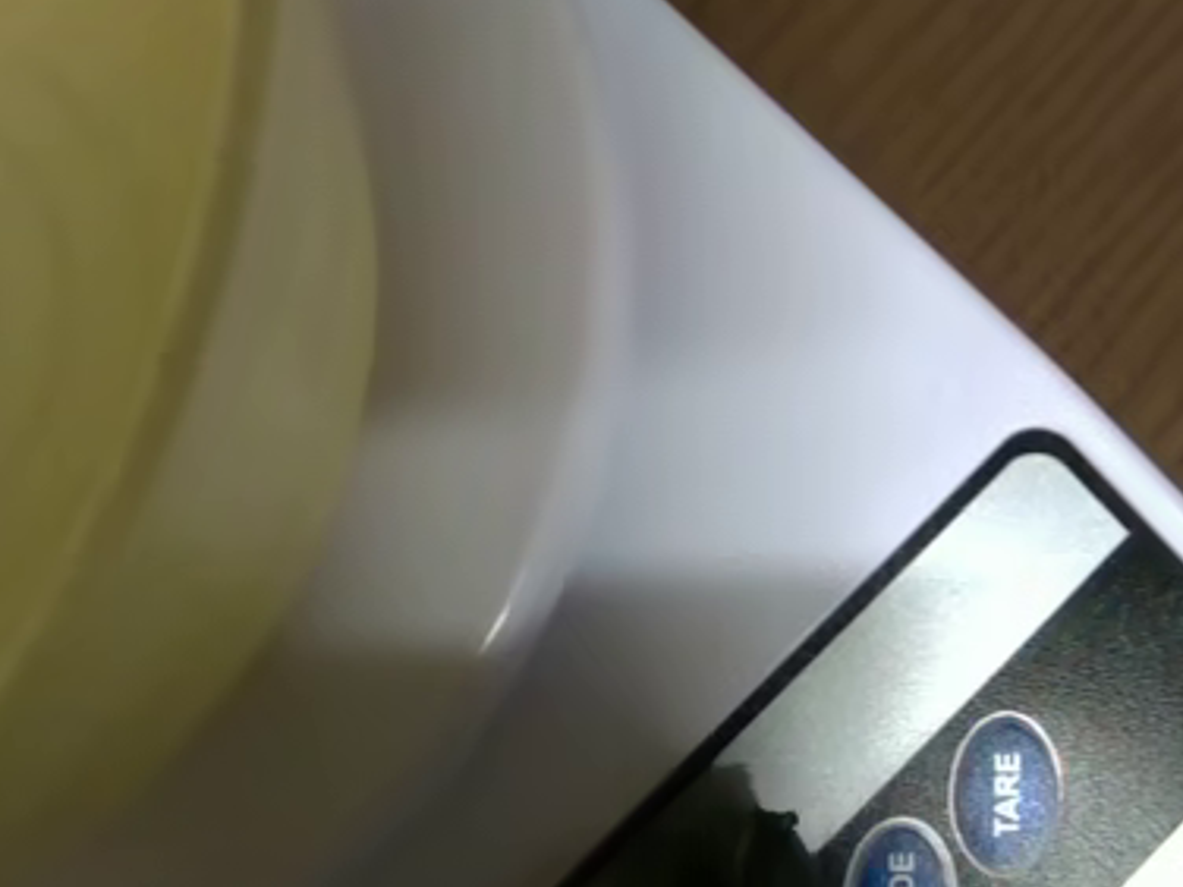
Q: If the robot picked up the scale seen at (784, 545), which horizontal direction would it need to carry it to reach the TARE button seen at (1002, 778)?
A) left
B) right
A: B)
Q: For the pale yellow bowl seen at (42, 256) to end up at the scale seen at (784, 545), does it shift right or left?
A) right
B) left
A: A)
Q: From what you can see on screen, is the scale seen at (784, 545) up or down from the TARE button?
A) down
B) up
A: B)
